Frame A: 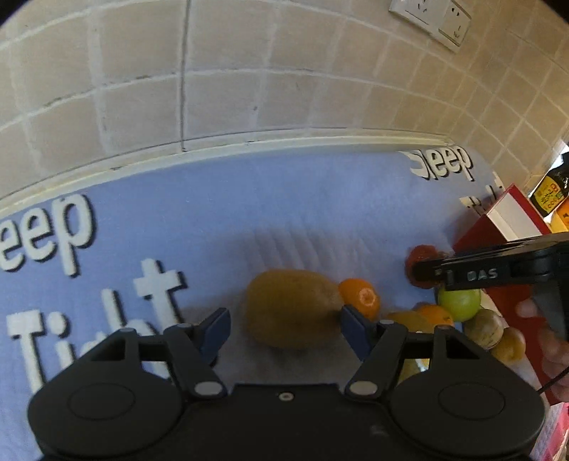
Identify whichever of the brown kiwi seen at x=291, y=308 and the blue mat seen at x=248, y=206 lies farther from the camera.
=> The blue mat
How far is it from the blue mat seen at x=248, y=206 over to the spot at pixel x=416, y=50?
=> 30.3 cm
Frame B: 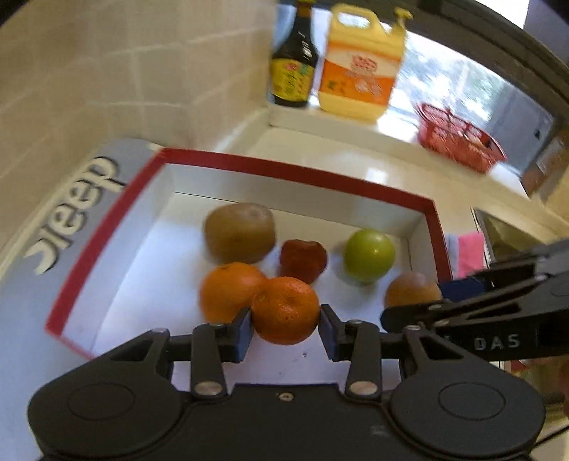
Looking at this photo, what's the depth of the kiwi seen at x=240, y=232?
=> 22.2 cm
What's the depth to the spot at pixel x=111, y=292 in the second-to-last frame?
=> 16.4 cm
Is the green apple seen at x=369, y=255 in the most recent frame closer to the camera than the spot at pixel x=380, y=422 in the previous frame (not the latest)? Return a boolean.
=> False
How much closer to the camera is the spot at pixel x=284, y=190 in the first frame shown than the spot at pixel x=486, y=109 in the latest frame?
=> 16.7 cm
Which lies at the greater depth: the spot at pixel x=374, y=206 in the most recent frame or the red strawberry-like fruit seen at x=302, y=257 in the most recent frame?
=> The spot at pixel x=374, y=206 in the most recent frame
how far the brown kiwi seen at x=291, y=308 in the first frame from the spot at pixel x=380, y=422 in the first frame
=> 9.6 cm
